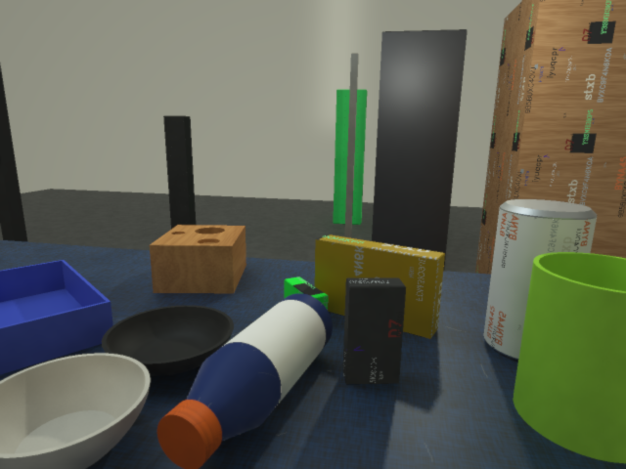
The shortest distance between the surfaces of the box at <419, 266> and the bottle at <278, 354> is 7.2 centimetres.
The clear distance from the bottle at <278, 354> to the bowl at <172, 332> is 1.5 centimetres.
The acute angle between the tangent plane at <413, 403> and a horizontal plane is 0 degrees.
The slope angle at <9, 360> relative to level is 90 degrees.
